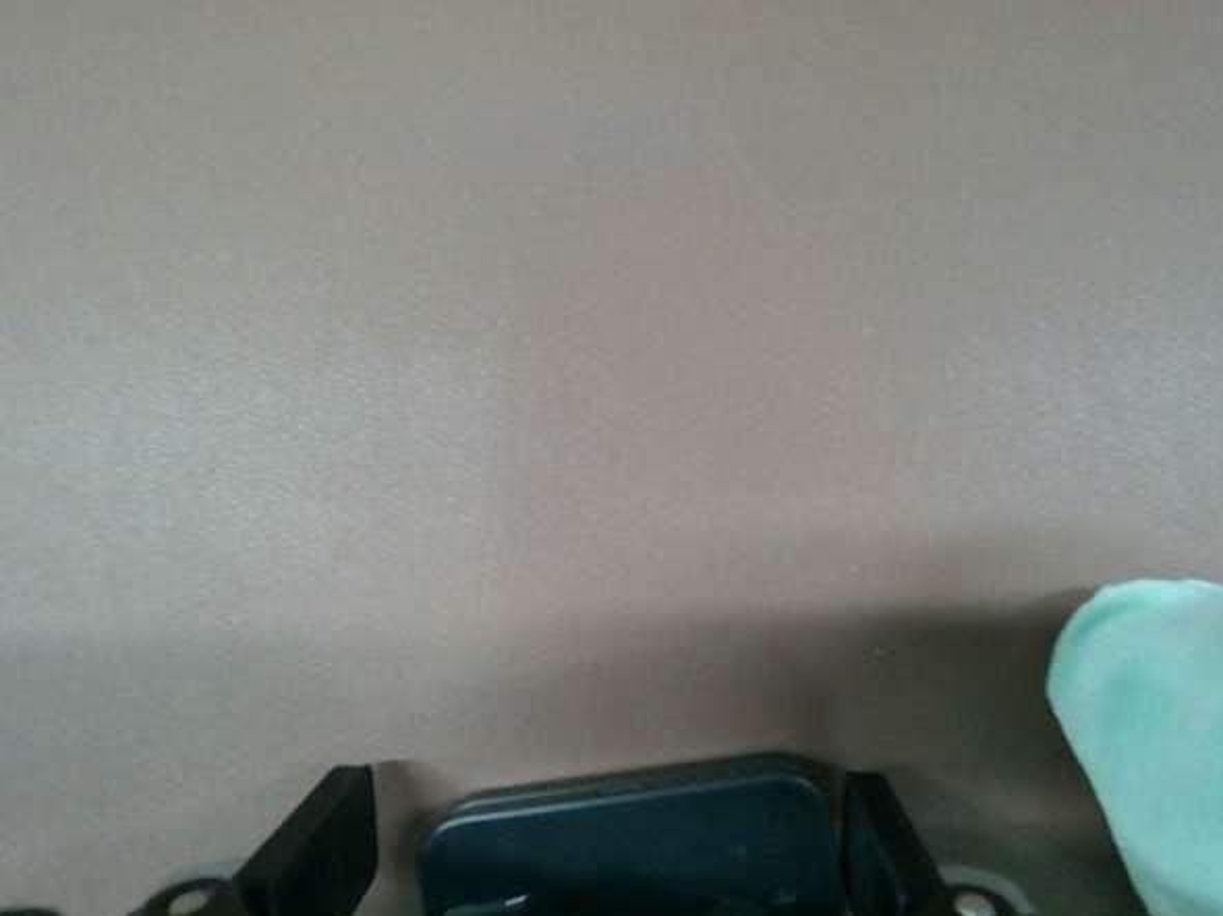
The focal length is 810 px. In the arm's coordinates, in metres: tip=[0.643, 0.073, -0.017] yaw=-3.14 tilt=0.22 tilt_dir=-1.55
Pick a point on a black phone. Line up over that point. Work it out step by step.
Black phone: at (624, 850)
Spot straight below the gripper: (615, 792)
Offset right in the image ≈ 0.003 m
Offset up in the image ≈ -0.005 m
Image right, in the arm's axes = (cos(yaw), sin(yaw)) = (cos(-3.14), sin(-3.14)) = (-1.000, -0.002)
Image up, in the arm's axes = (-sin(yaw), cos(yaw)) = (0.002, -1.000)
Move = offset right × image right + offset up × image up = 0.003 × (-1.000, -0.002) + (-0.005) × (0.002, -1.000) = (-0.003, 0.005) m
Goal = tip + move = (0.643, 0.073) + (-0.003, 0.005) = (0.640, 0.078) m
Length of the move = √((-0.003)² + 0.005²) = 0.006 m
Lined up before moving (within 0.02 m)? 0.006 < 0.02, so yes
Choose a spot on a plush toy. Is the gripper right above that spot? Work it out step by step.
Plush toy: at (1203, 749)
Spot straight below the gripper: (615, 792)
Offset right in the image ≈ 0.084 m
Offset up in the image ≈ 0.019 m
Image right, in the arm's axes = (cos(yaw), sin(yaw)) = (cos(-3.14), sin(-3.14)) = (-1.000, -0.002)
Image up, in the arm's axes = (-sin(yaw), cos(yaw)) = (0.002, -1.000)
Move = offset right × image right + offset up × image up = 0.084 × (-1.000, -0.002) + 0.019 × (0.002, -1.000) = (-0.084, -0.019) m
Goal = tip + move = (0.643, 0.073) + (-0.084, -0.019) = (0.559, 0.054) m
Length of the move = √((-0.084)² + (-0.019)²) = 0.086 m
Lined up (within 0.02 m)? 0.086 ≥ 0.02, so no
